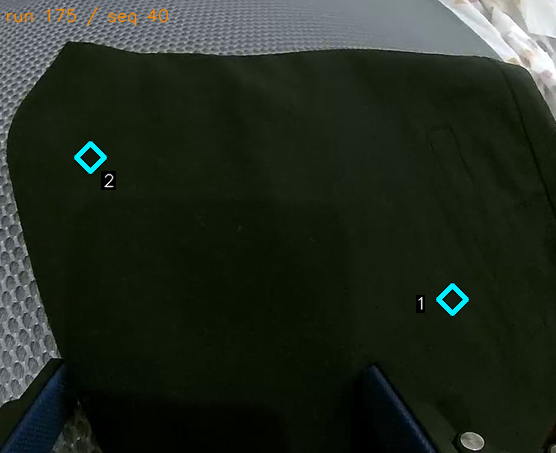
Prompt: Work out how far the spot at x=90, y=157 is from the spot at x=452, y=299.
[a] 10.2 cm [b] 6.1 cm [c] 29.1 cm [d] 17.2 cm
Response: d

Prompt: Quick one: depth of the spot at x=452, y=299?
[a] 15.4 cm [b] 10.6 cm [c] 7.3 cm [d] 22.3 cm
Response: a

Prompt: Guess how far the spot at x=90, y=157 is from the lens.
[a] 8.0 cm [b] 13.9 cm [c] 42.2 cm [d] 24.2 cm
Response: b

